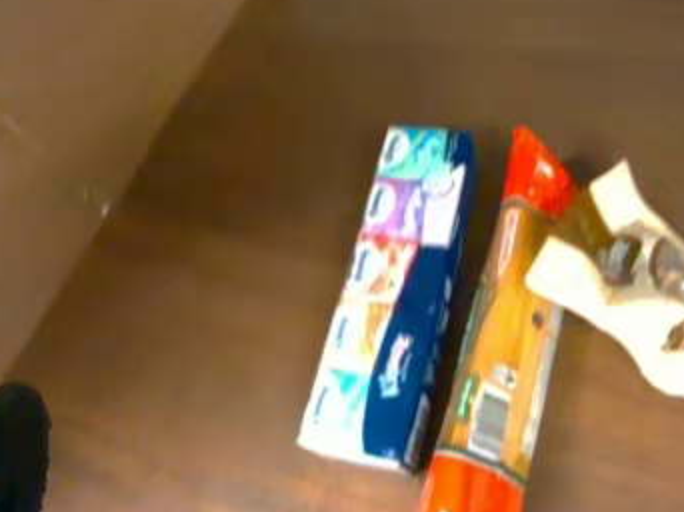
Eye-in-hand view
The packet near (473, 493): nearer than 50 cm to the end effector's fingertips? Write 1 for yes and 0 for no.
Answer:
1
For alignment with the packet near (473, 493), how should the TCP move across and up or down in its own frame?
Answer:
right: 4.0 cm and down: 25.7 cm
